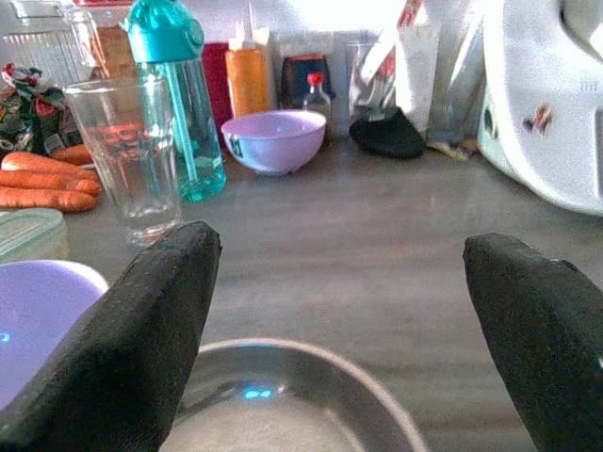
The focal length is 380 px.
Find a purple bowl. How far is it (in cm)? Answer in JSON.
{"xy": [275, 141], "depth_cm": 45.2}
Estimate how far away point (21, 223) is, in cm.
31.9
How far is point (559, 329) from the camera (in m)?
0.064
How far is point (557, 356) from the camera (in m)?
0.065
